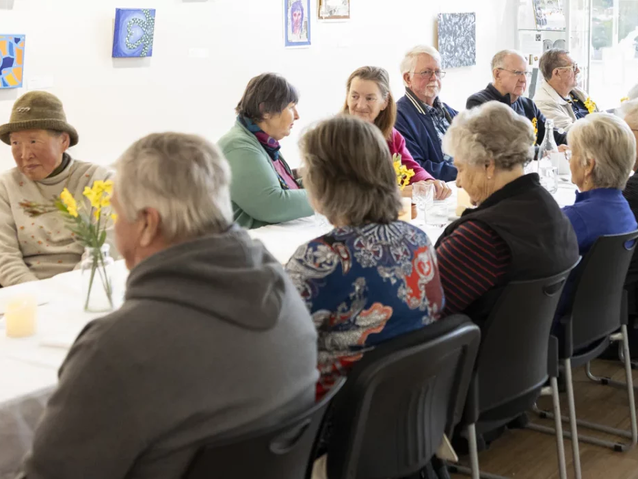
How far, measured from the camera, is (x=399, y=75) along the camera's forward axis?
788 cm

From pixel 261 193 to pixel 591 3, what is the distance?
6.72 metres

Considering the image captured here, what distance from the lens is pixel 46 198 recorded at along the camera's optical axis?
3.69 metres

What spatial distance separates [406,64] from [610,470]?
290cm

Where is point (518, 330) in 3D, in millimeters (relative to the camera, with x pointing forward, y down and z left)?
(2682, 229, -504)

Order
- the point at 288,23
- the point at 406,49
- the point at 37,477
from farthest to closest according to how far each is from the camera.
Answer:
1. the point at 406,49
2. the point at 288,23
3. the point at 37,477

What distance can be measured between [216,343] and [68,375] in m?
0.25

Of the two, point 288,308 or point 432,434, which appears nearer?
point 288,308

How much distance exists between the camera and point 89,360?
1.71m

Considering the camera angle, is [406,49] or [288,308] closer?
[288,308]

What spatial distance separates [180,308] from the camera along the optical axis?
174 cm

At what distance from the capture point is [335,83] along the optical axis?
737 cm

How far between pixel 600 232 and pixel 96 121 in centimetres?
320

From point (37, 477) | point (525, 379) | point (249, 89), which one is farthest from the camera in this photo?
point (249, 89)

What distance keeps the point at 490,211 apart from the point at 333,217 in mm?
532

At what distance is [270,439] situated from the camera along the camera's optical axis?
5.59ft

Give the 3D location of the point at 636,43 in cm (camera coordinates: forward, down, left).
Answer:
(1010, -186, -302)

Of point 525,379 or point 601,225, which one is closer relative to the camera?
point 525,379

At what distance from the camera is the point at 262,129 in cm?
426

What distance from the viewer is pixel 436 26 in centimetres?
829

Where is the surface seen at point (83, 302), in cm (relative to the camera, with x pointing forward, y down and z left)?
(290, 17, 64)

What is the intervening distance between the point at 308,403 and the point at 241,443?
266 millimetres

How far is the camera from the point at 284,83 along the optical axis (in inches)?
167
